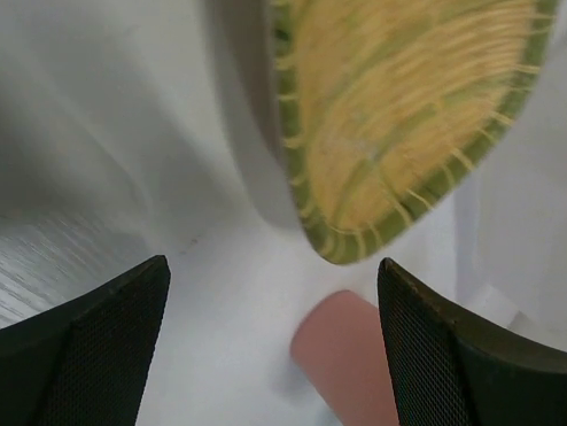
Prompt: What is the direct line distance between point column 302, row 221 and point column 373, row 258? [metres]
Response: 0.149 m

Prompt: Depth check: is point column 373, row 258 in front of point column 282, row 213 from the camera's point of view?
Response: no

Prompt: What is the direct line distance between point column 147, row 176 and point column 189, row 93? [metres]
Response: 0.031 m

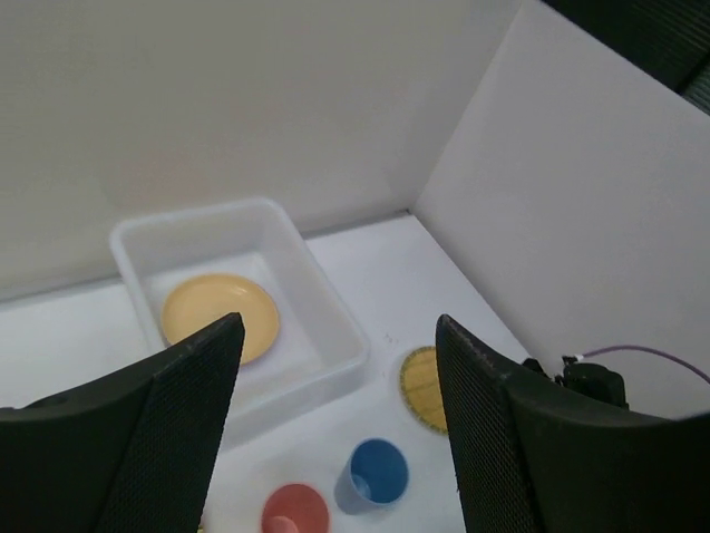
Prompt: What is the direct line distance between point column 424, row 154 and point column 48, row 90? [metres]
Response: 0.747 m

Prompt: Depth check: is point column 661, row 187 in front of point column 416, row 187 from the camera's point of view?
Response: yes

Prompt: What is the direct line distance between point column 147, row 91 and point column 416, row 187? [metres]
Response: 0.707 m

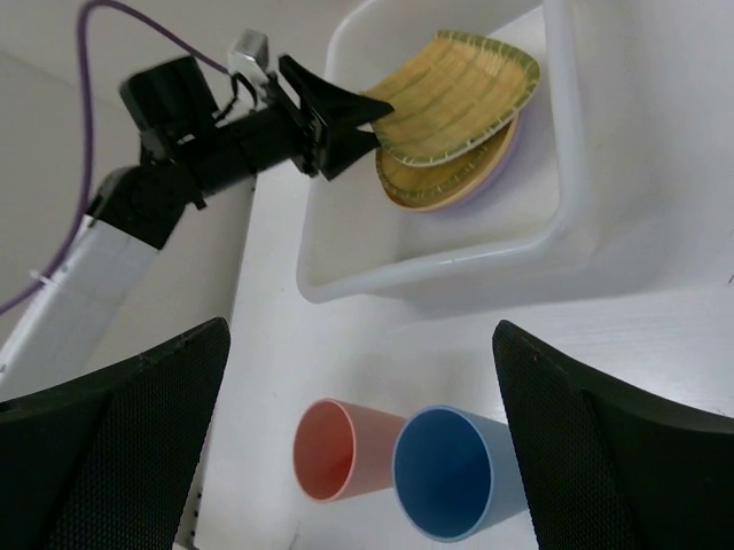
Prompt: What is the direct line distance between point column 491, row 290 and point column 547, row 324? [metres]
Response: 0.072 m

Prompt: Depth check: is point column 491, row 290 in front of point column 502, row 23 from the camera's point of view?
Response: yes

Prompt: What is the direct line distance between point column 645, row 80 and point column 502, row 23? [metres]
Response: 0.209 m

